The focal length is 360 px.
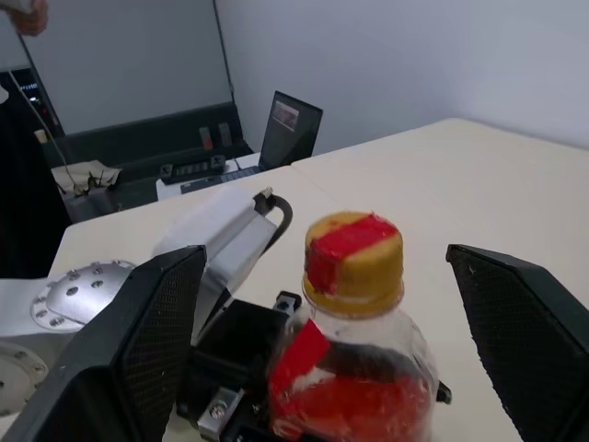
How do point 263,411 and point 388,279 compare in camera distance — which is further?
point 263,411

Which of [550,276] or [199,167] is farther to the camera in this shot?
[199,167]

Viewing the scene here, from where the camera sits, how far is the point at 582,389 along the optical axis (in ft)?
0.189

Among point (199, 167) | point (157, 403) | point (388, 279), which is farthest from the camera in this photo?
point (199, 167)

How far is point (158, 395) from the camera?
0.069 m

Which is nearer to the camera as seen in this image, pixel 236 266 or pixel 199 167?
pixel 236 266

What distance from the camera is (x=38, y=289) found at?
191mm

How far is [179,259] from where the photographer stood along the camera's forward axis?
3.37 inches

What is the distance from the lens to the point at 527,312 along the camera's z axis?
6.9 cm

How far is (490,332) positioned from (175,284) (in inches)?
2.86

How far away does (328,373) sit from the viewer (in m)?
0.123

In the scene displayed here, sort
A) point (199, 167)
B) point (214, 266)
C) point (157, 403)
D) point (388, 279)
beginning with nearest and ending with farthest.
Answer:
point (157, 403), point (388, 279), point (214, 266), point (199, 167)

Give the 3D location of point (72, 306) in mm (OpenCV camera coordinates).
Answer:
(-110, 42, 181)

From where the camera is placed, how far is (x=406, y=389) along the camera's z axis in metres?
0.126

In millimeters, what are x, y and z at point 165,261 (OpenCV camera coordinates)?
(-29, 9, 83)

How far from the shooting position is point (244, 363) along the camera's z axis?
169 mm

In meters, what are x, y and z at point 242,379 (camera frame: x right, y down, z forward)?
(-0.021, 0.071, 0.162)

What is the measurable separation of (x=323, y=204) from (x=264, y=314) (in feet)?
1.122

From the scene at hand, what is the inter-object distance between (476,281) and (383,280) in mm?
24

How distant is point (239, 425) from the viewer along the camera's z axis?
150mm

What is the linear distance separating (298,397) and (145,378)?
8.0 centimetres

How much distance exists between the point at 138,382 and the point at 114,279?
150 millimetres

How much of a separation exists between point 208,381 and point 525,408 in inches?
5.23
